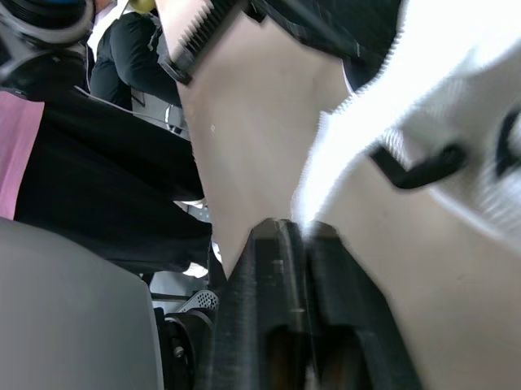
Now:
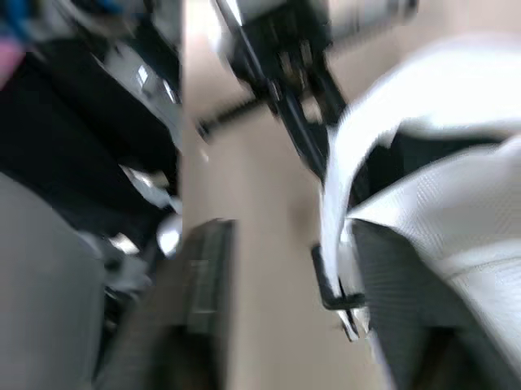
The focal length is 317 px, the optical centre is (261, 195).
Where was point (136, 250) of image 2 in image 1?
[210, 274]
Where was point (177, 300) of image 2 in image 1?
on the gripper
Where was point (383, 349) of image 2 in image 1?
on the gripper
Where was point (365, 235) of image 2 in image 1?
on the gripper
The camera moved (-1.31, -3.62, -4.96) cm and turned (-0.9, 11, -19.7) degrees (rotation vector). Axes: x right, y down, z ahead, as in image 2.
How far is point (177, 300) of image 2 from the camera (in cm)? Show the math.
Match in image 1: it moves with the camera, so can't triangulate
Depth ~ 6.1 cm
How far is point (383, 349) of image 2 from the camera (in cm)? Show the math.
Match in image 1: it moves with the camera, so can't triangulate
Depth ~ 6.9 cm
